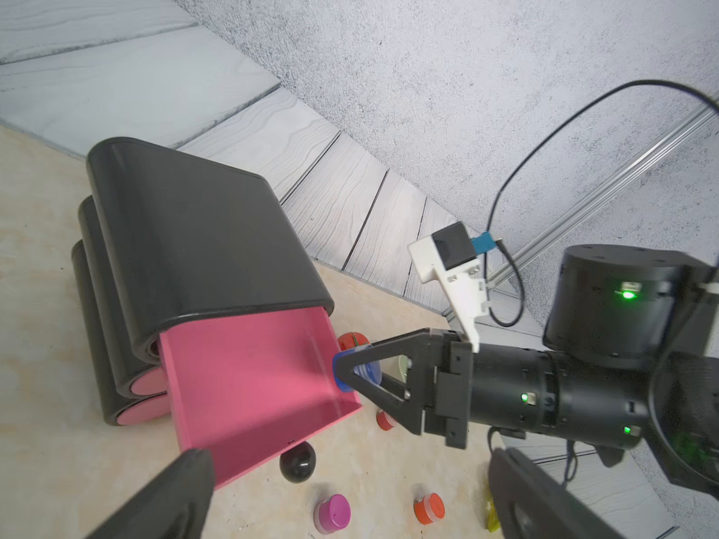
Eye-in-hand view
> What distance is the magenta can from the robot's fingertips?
12.4 in
